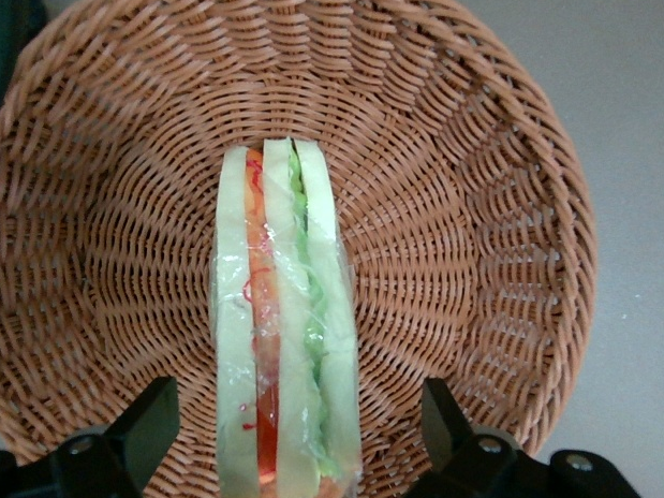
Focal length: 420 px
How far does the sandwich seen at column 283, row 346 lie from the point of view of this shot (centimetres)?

13.9

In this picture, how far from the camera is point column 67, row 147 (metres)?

0.202

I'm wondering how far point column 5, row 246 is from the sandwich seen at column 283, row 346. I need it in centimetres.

15.4

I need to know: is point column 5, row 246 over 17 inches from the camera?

No.

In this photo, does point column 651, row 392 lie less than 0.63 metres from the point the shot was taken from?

Yes.

